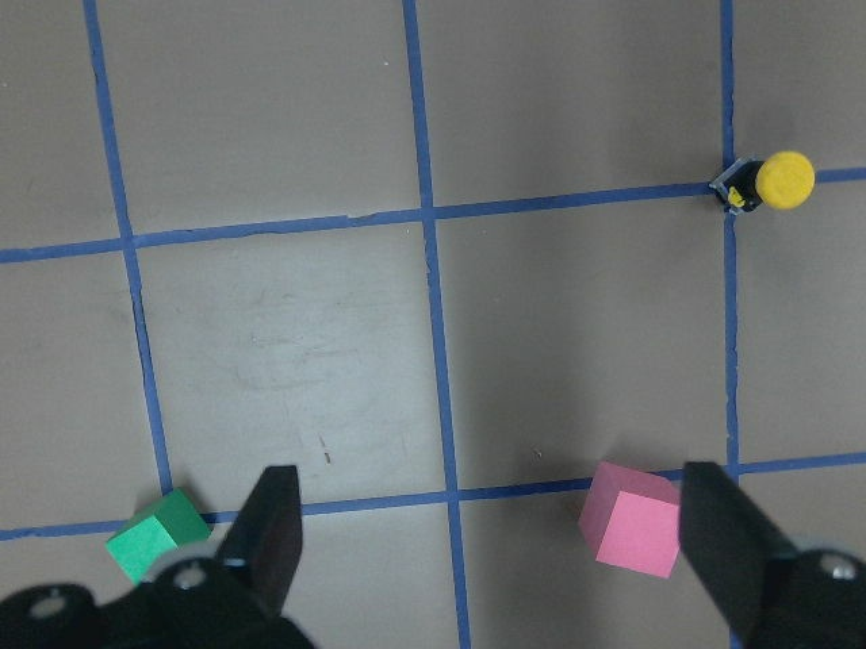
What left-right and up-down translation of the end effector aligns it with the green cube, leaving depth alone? Left: 23.5 cm / down: 18.8 cm.
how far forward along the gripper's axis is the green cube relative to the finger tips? 30.3 cm.
